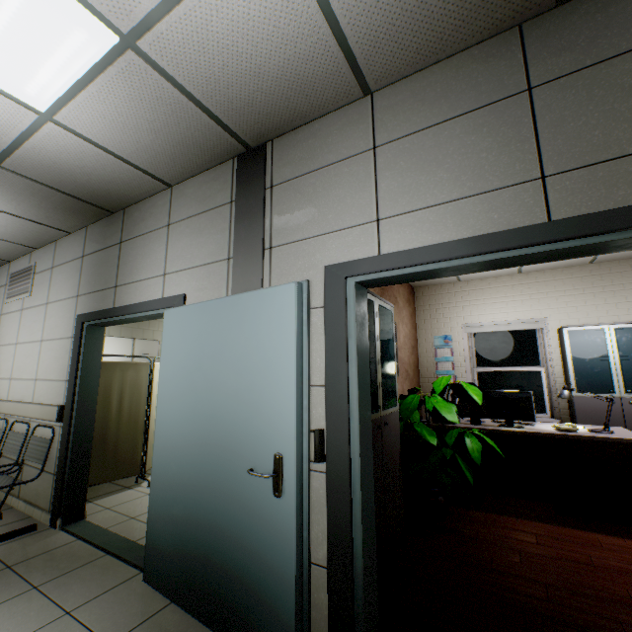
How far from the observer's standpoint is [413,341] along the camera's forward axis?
6250 millimetres

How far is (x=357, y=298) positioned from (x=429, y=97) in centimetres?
125

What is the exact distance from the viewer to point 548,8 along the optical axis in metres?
1.57

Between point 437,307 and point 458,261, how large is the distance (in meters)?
5.13

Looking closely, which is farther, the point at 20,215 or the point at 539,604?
the point at 20,215

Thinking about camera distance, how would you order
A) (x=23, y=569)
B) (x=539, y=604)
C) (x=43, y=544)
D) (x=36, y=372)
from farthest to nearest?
(x=36, y=372) → (x=43, y=544) → (x=23, y=569) → (x=539, y=604)

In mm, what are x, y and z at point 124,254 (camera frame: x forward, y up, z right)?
(3324, 649, -2010)

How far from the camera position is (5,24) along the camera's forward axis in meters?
1.62

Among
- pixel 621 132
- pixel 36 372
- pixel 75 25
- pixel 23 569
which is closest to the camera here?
pixel 621 132

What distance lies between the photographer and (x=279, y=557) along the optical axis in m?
1.66

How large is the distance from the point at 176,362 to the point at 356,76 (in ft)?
7.64

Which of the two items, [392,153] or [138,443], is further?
[138,443]

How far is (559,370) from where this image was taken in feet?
17.4

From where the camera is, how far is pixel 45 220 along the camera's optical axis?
3.69 metres

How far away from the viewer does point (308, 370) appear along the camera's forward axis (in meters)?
1.81

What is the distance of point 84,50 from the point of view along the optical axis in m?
1.76

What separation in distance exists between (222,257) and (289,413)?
4.67 feet

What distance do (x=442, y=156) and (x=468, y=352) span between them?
16.6 feet

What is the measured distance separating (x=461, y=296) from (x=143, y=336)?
721 centimetres

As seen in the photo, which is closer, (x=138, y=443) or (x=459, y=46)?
(x=459, y=46)

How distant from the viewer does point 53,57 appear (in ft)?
5.89

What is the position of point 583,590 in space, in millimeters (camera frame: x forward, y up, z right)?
(2230, -1934, 1885)

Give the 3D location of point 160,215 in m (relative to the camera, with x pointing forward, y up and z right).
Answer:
(3.09, 0.98, -1.52)
